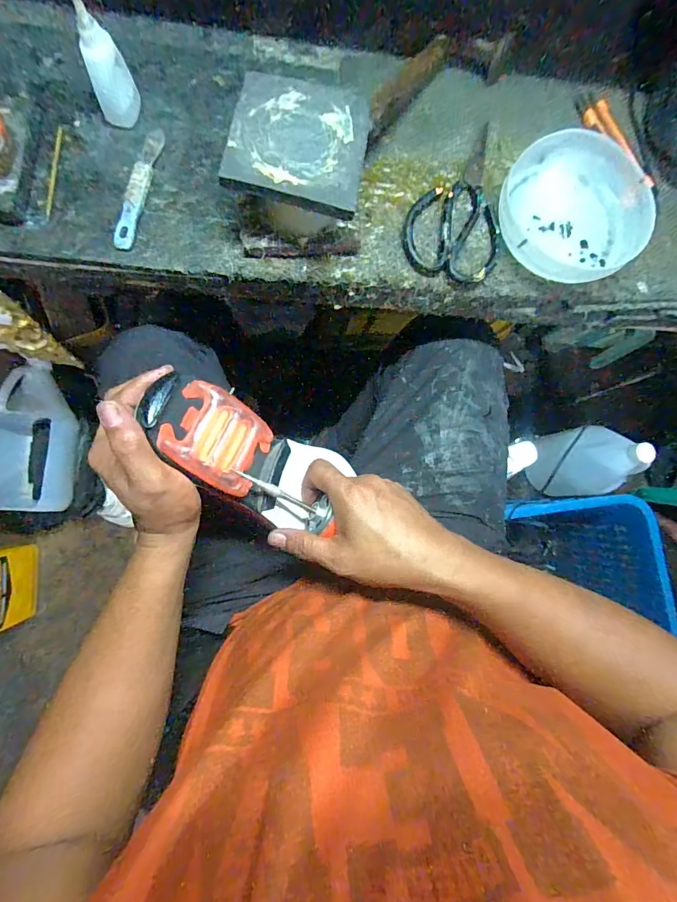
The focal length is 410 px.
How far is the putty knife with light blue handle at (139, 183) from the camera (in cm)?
39.6
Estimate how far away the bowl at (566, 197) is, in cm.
41.9
